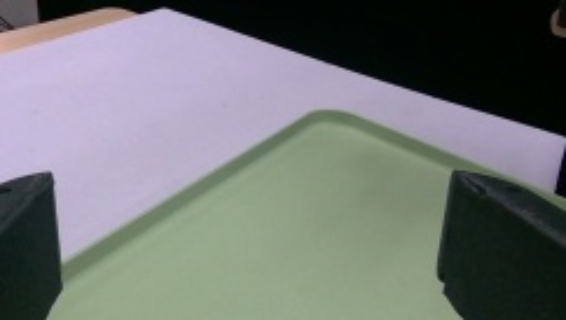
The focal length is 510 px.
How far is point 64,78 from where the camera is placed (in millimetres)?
470

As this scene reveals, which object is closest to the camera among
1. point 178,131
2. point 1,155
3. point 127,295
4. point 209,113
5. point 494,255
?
point 494,255

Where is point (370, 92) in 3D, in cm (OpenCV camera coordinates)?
(9.3, -7.4, 57.4)

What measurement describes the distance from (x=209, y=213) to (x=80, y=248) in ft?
0.284

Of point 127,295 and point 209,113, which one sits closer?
point 127,295

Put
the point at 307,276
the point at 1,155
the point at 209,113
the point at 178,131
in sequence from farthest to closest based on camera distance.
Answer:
the point at 209,113 → the point at 178,131 → the point at 1,155 → the point at 307,276

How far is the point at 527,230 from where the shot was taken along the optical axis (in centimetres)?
8.3

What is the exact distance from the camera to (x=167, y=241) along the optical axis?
0.996ft

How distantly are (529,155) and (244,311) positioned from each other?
13.82 inches

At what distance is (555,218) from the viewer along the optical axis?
0.278 feet

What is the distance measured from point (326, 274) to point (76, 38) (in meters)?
0.416

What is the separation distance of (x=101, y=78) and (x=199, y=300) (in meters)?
0.297

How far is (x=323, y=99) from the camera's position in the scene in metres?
0.536

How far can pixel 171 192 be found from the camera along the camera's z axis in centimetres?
35.2

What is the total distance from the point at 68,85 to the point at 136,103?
0.237 ft

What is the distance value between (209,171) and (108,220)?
0.306 feet

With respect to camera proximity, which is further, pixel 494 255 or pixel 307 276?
pixel 307 276

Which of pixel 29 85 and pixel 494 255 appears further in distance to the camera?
pixel 29 85

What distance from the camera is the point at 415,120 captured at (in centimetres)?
53.0

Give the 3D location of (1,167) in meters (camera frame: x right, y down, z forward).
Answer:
(-0.200, 0.005, 0.337)

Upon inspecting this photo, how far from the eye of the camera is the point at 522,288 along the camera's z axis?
0.084 m

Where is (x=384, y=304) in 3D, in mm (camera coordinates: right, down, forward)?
(57, 83, 300)

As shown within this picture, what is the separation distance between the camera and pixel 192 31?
2.111 ft
